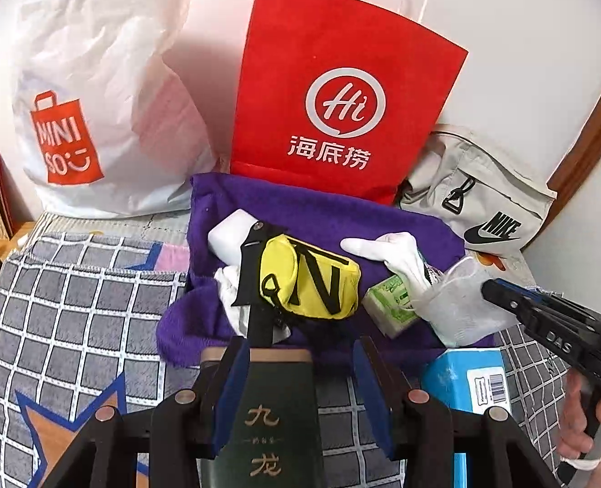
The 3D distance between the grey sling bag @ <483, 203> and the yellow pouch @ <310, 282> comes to 0.303 m.
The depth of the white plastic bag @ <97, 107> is 0.159 m.
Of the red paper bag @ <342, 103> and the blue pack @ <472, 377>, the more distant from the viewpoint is the red paper bag.
